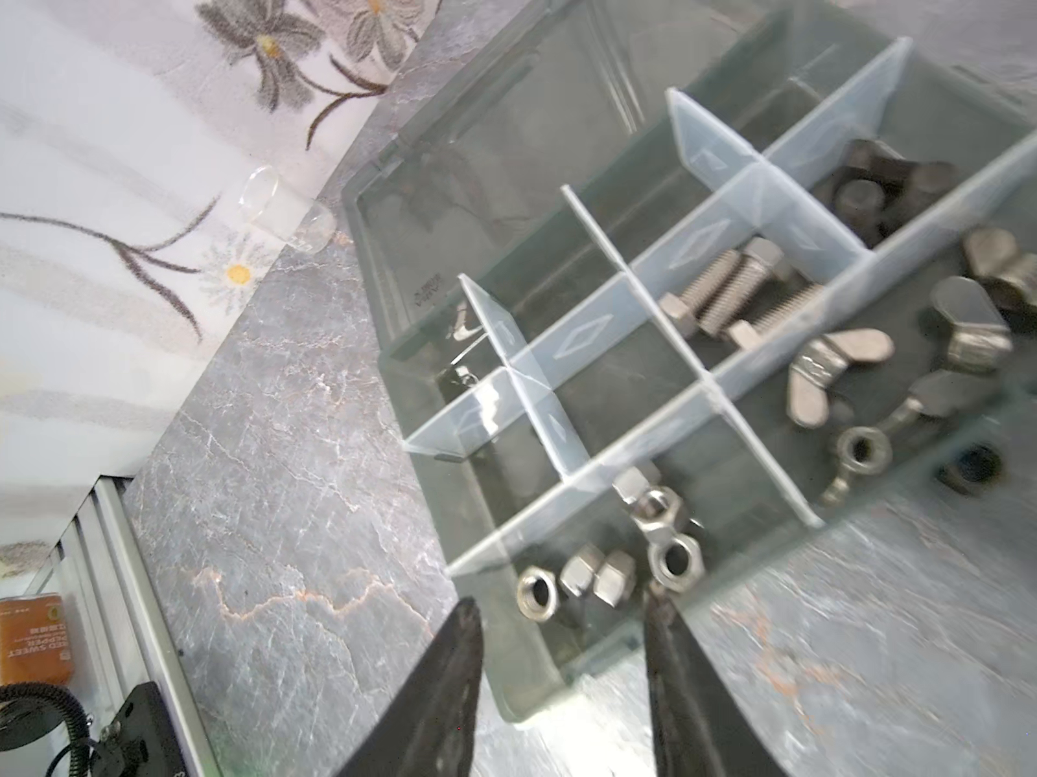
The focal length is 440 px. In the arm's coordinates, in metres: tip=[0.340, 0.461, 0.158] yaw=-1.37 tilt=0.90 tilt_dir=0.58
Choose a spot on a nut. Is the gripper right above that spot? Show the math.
Nut: at (616, 575)
Where the gripper would land: (672, 578)
Gap right in the picture ≈ -0.022 m
Gap up in the picture ≈ 0.001 m
Picture right, in the arm's axes = (cos(yaw), sin(yaw)) = (cos(-1.37), sin(-1.37)) = (0.199, -0.980)
Picture up, in the arm's axes = (-sin(yaw), cos(yaw)) = (0.980, 0.199)
Move = gap right × picture right + gap up × picture up = -0.022 × (0.199, -0.980) + 0.001 × (0.980, 0.199) = (-0.003, 0.022) m
New position = tip + move = (0.340, 0.461) + (-0.003, 0.022) = (0.337, 0.483) m
Distance to move = √((-0.003)² + 0.022²) = 0.022 m
Lined up (within 0.02 m)? 0.022 ≥ 0.02, so no
